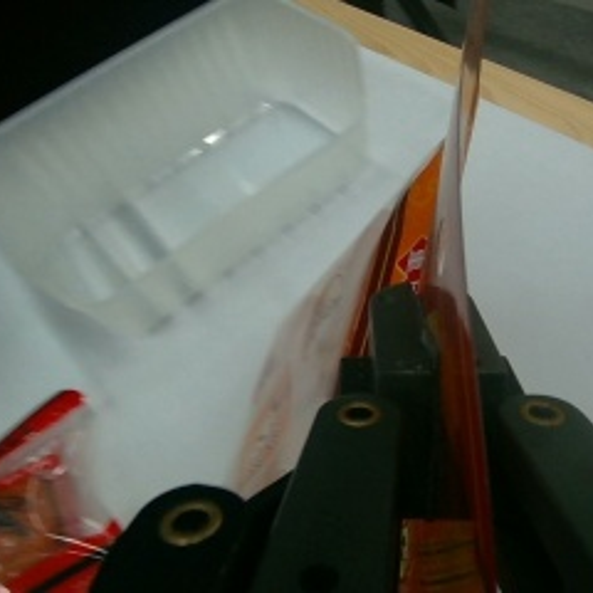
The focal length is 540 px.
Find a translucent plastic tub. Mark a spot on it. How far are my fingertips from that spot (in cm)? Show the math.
Where the fingertips would meet: at (412, 327), depth: about 11.2 cm
Translucent plastic tub: at (149, 174), depth: about 41.9 cm
Ahead = object depth - fingertip depth = 41.9 - 11.2 = 30.7 cm
Right of the fingertips: about -18.1 cm
Down from the fingertips: about -10.2 cm
Straight-line distance = sqrt(ahead^2 + right^2 + down^2) = sqrt(30.7^2 + (-18.1)^2 + (-10.2)^2) = 37.1 cm
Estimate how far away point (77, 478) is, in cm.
29.6
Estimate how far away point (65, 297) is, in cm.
37.4
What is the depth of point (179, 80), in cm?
39.3
